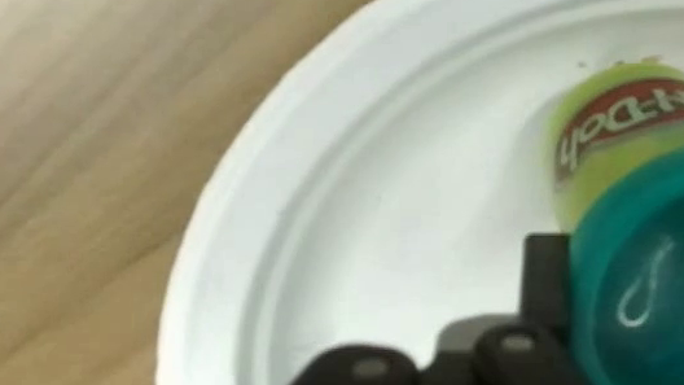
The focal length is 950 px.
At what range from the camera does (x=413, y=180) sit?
212 mm

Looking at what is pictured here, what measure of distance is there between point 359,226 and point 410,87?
4.2 centimetres

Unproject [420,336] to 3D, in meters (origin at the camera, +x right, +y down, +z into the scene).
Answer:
(0.019, 0.035, 0.230)

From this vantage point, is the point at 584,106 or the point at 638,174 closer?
the point at 638,174

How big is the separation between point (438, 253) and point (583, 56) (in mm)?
57

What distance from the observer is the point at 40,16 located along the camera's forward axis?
20.7cm

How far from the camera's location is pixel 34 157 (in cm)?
22.0

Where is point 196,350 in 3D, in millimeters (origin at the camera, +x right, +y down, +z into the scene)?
(-29, 33, 210)

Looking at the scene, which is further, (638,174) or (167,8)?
(167,8)

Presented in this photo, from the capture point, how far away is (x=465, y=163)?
210mm

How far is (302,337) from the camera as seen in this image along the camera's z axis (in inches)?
8.96

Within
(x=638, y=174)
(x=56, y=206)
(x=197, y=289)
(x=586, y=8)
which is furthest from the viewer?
(x=56, y=206)

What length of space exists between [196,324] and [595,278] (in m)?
0.094

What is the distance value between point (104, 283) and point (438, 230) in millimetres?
77

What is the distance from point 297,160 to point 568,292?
6.9 centimetres

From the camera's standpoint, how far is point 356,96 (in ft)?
0.604

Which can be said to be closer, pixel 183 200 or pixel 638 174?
pixel 638 174

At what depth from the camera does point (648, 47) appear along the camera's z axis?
195 mm

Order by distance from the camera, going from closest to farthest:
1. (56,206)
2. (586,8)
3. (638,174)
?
(638,174) < (586,8) < (56,206)

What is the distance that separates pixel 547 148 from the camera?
205mm

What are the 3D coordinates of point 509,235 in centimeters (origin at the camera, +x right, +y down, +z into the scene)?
(3.9, 1.0, 21.7)

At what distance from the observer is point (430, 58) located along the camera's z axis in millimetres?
182

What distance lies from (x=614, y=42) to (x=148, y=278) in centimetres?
11.8
